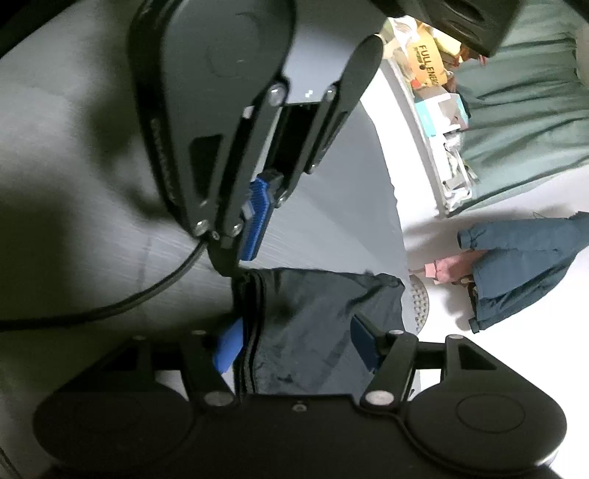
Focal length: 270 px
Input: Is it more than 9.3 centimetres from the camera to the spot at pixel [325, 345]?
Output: yes
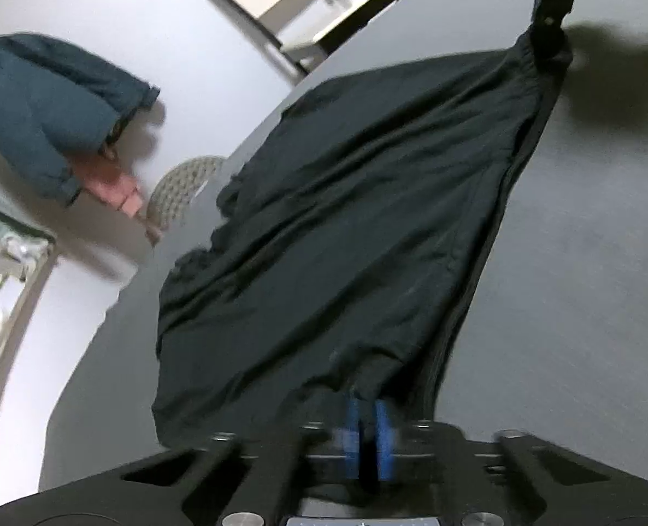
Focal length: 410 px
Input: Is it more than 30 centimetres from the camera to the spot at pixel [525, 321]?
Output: no
